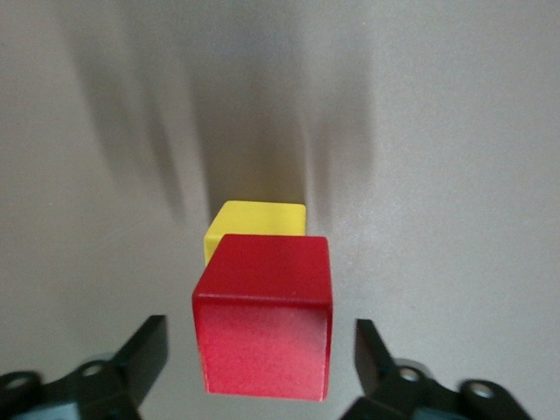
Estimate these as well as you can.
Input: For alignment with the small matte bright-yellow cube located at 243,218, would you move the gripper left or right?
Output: left
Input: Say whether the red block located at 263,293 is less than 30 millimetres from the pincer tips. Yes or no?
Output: no
